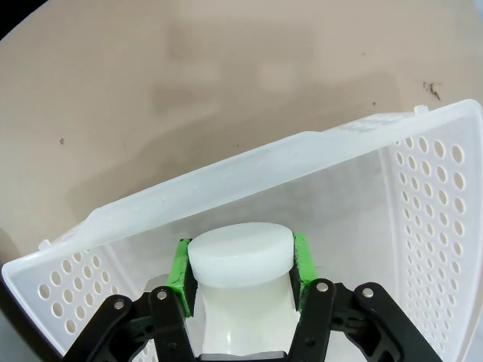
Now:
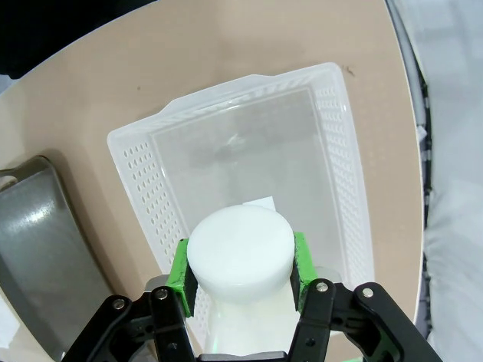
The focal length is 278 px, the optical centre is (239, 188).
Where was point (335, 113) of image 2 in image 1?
[444, 191]
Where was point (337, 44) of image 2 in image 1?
[415, 44]
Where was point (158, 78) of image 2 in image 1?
[90, 121]
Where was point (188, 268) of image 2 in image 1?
on the gripper
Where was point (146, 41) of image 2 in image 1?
[66, 51]
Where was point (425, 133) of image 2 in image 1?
hidden
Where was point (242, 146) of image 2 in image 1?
hidden
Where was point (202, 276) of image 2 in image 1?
moved
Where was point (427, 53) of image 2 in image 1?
hidden
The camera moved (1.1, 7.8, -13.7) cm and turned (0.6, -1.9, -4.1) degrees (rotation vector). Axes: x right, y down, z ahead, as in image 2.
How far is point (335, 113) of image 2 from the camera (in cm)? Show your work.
Match in image 1: (444, 191)
Lens distortion: too large to triangulate
Depth by eye ~ 23.8 cm
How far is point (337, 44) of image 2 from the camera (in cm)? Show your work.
Match in image 1: (415, 44)
Lens distortion: too large to triangulate
Depth by eye ~ 26.4 cm
